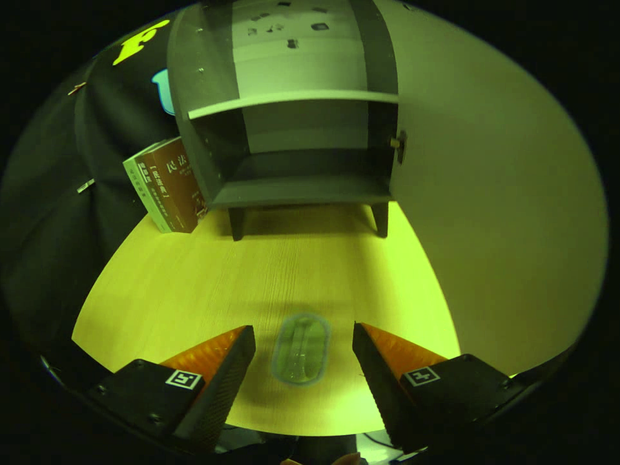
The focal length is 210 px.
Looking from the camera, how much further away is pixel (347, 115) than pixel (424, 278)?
Approx. 0.192 metres.
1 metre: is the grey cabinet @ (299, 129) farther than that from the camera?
Nope.
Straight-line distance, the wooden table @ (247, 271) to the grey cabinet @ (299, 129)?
Approx. 0.487 metres.
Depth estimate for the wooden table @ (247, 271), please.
Approx. 0.394 metres.
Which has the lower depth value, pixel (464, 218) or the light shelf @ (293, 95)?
Pixel (464, 218).
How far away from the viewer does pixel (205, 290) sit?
Approx. 0.363 metres.
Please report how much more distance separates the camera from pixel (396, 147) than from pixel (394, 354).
Approx. 0.209 metres.
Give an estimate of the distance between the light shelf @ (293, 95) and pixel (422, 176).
Approx. 0.226 metres.
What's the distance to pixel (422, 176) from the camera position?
Approx. 0.233 metres.
